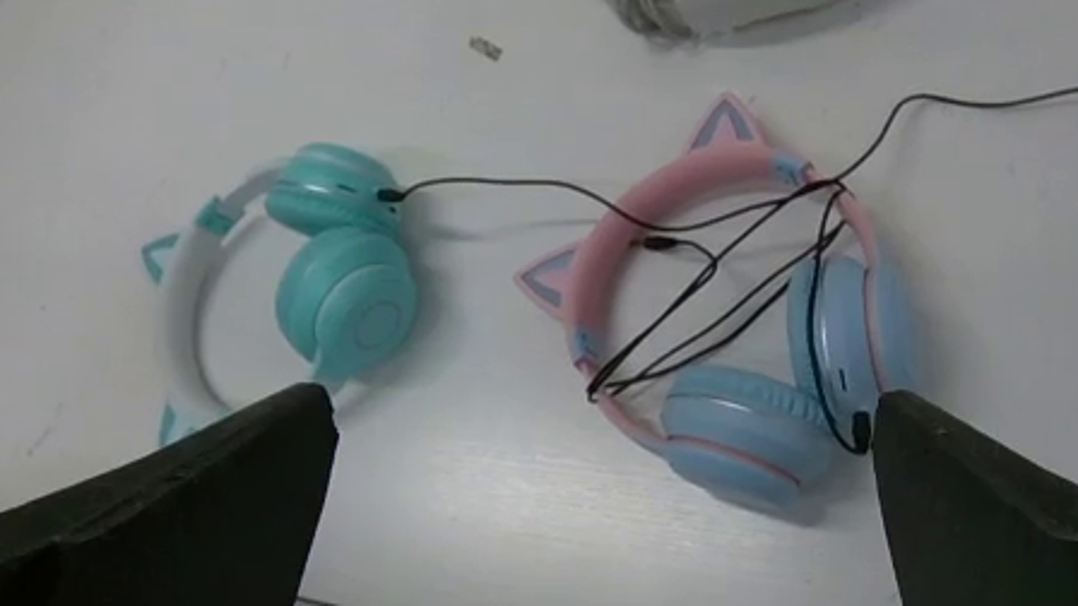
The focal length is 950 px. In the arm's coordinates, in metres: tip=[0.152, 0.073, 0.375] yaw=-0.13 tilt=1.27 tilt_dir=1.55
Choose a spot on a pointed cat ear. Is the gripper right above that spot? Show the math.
Pointed cat ear: at (547, 277)
Where the gripper would land: (864, 589)
Error right in the picture ≈ -0.166 m
Error up in the picture ≈ 0.177 m
Picture right, in the arm's axes = (cos(yaw), sin(yaw)) = (cos(-0.13), sin(-0.13)) = (0.992, -0.130)
Picture up, in the arm's axes = (-sin(yaw), cos(yaw)) = (0.130, 0.992)
Move = error right × picture right + error up × picture up = -0.166 × (0.992, -0.130) + 0.177 × (0.130, 0.992) = (-0.142, 0.197) m
New position = tip + move = (0.152, 0.073) + (-0.142, 0.197) = (0.010, 0.270) m
Length of the move = √((-0.142)² + 0.197²) = 0.243 m
Lined up (within 0.02 m)? 0.243 ≥ 0.02, so no
